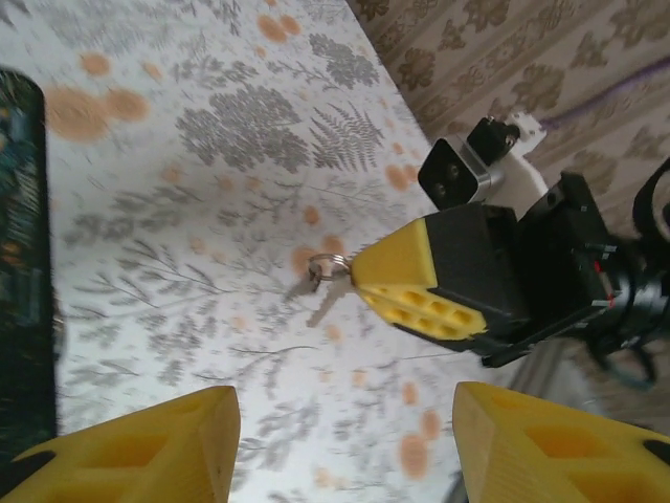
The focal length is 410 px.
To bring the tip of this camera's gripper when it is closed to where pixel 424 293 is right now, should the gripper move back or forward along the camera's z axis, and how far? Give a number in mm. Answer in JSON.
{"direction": "forward", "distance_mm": 77}

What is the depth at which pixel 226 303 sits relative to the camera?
31.6 cm

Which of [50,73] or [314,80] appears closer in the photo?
[50,73]

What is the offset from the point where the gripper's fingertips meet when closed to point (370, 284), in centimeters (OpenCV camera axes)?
(1.2, -2.0, 8.6)

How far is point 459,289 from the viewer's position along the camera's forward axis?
16.8 cm

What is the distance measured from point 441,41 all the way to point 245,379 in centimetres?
58.7

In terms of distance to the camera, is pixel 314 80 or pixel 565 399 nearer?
pixel 314 80

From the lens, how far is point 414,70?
677mm

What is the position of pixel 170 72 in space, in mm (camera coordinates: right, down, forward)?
(-153, -162, 367)

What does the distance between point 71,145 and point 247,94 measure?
0.19 m

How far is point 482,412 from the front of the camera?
75 mm

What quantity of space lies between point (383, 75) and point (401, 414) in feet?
1.62

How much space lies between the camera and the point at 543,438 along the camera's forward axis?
0.232 ft

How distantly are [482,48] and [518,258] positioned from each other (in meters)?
0.53

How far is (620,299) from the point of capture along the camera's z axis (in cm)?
18.9

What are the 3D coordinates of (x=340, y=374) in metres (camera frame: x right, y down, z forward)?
(0.002, 0.108, 0.359)

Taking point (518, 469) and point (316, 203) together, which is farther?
point (316, 203)

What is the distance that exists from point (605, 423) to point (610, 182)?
598mm

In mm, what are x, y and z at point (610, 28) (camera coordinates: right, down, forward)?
(340, -278, 503)

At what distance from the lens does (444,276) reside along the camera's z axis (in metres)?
0.17

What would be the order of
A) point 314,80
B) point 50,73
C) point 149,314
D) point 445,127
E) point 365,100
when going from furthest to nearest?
point 445,127
point 365,100
point 314,80
point 50,73
point 149,314

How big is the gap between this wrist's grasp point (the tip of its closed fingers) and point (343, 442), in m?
0.27

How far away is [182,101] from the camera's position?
364 mm

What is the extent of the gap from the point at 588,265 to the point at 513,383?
429mm

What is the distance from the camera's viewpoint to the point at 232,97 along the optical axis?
40.6 cm

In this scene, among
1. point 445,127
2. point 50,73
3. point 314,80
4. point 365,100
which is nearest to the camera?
point 50,73

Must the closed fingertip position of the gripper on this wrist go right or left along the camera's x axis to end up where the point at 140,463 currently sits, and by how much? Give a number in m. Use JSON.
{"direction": "left", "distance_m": 0.037}
